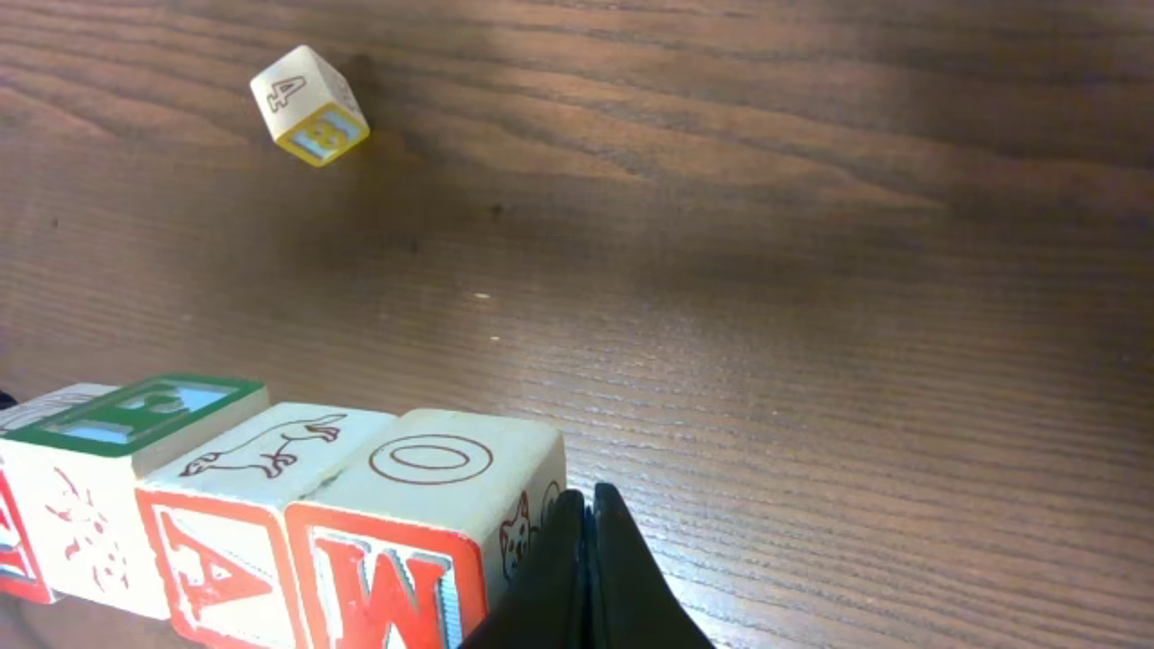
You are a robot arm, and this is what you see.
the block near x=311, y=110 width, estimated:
3.7 cm
